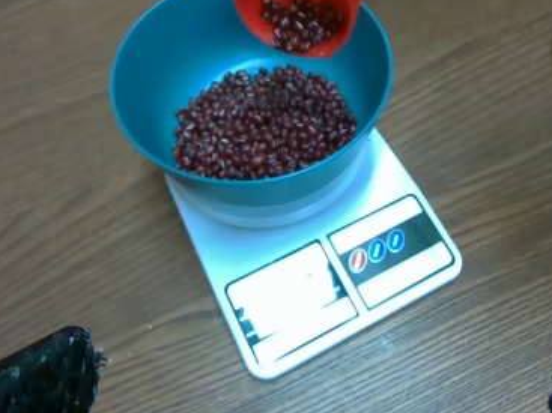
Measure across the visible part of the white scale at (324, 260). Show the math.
Actual size ≈ 15.3 cm
Edges: (210, 282), (419, 187)
Size in pixels = √((419 - 210)² + (282 - 187)²) = 230 px
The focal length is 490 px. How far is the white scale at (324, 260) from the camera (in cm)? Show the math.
Depth = focal length × actual size / size in pixels = 490 × 15.3 / 230 = 32.6 cm
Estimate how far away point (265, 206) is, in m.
0.292
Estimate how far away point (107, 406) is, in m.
0.293
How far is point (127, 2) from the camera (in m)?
0.474
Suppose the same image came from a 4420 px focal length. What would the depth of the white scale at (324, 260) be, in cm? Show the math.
Depth = focal length × actual size / size in pixels = 4420 × 15.3 / 230 = 294.0 cm
